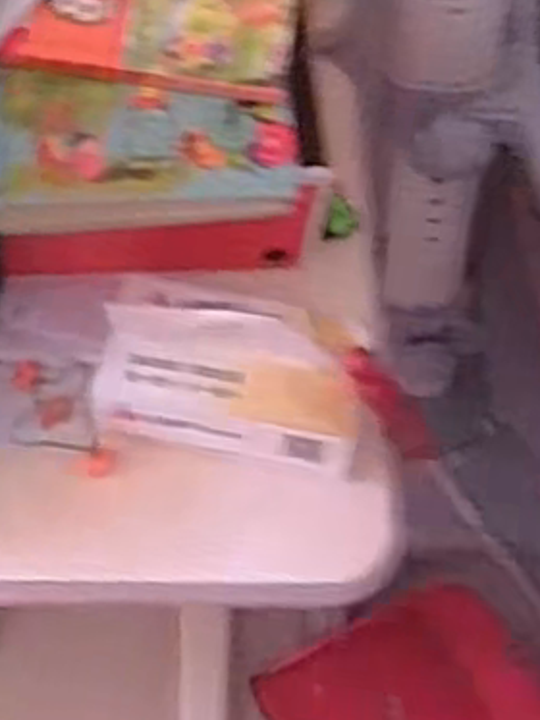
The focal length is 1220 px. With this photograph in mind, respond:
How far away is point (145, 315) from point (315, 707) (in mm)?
698

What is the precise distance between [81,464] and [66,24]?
259 millimetres

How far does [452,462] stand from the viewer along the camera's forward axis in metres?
1.242

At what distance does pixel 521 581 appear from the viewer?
124.5 cm

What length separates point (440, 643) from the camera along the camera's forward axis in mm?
1293

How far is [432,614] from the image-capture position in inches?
51.10

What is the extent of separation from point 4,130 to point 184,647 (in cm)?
75.8

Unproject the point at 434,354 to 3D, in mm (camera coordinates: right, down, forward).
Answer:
(159, -7, 1188)

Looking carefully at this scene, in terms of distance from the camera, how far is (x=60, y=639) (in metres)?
1.309

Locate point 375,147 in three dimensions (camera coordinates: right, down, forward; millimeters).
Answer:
(80, -161, 912)

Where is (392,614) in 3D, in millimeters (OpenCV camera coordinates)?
(125, 256, 1305)

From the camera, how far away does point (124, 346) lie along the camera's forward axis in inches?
28.60

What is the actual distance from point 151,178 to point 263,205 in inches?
2.60

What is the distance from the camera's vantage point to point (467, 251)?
1.128 m

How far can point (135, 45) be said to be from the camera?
0.695m

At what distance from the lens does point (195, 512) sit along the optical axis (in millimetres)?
733

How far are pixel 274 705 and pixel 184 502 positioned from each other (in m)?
0.636

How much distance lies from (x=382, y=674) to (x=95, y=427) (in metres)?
0.675
